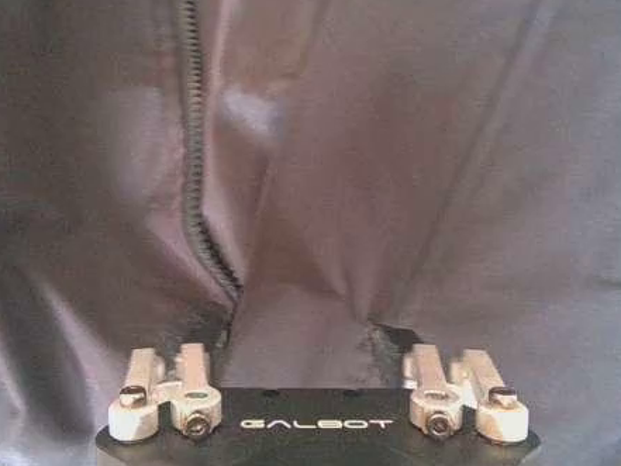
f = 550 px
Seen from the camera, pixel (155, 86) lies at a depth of 19.8 centimetres.
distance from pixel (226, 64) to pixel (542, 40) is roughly 11.7 centimetres
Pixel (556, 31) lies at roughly 20.6 centimetres from the camera.
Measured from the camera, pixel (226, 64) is 19.9 centimetres away.
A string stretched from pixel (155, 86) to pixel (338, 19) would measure 7.2 centimetres.
